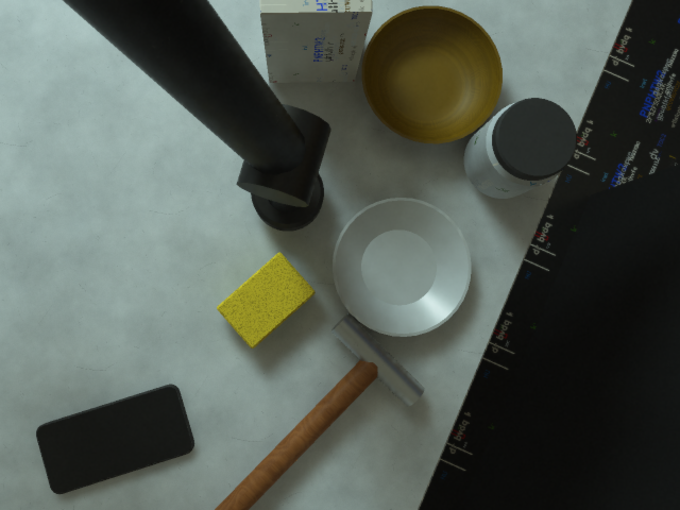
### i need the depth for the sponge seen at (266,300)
23.2 inches.

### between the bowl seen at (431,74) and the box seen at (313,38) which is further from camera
The bowl.

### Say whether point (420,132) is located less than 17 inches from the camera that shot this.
Nope.

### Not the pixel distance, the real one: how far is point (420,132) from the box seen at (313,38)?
6.3 inches.

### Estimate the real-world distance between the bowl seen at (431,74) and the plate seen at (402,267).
8.4 inches.

